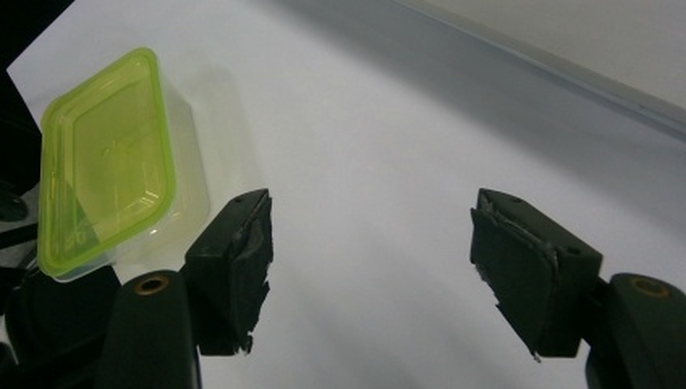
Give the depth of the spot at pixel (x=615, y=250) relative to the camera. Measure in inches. Roughly 6.6 inches.
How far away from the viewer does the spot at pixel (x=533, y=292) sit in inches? Roughly 2.9 inches.
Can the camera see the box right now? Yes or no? Yes.
